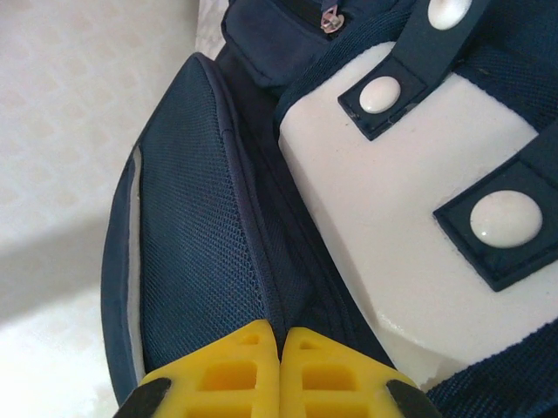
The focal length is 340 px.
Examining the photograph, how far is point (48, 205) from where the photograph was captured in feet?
1.66

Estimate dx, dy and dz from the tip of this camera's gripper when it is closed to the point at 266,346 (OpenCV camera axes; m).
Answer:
(-0.003, -0.006, -0.017)

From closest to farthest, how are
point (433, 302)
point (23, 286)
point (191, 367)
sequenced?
point (191, 367) → point (433, 302) → point (23, 286)

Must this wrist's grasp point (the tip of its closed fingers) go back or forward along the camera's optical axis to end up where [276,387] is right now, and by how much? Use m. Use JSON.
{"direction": "back", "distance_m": 0.031}

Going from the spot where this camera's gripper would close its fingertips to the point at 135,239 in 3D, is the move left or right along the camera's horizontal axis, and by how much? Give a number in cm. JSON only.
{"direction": "left", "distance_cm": 7.5}

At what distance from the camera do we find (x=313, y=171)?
0.13m

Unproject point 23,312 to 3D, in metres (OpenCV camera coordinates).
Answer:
(-0.376, 0.148, 0.501)

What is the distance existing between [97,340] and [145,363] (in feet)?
1.68

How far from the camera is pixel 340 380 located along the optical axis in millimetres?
72

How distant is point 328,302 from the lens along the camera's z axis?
11.3 centimetres

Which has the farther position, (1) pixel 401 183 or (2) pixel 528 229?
(1) pixel 401 183

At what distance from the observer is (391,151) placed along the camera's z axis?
0.384 feet

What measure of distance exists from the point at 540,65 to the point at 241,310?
0.11m

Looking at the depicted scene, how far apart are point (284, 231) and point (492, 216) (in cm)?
6.3

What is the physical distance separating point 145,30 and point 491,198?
2.027ft

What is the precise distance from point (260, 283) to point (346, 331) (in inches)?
1.28

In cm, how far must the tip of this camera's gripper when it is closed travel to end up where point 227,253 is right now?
3.6

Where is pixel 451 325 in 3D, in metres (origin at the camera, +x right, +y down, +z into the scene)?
(0.046, 0.030, 0.091)

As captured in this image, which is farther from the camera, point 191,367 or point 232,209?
point 232,209

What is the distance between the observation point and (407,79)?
0.12 metres

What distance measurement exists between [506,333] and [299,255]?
0.06m

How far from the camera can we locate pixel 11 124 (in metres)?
0.47

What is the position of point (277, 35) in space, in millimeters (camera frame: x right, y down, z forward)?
(-1, -91, 176)

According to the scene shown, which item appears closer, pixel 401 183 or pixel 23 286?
pixel 401 183

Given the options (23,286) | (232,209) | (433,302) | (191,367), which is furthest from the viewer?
(23,286)

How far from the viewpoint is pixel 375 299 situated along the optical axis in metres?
0.11

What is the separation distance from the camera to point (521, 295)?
83mm
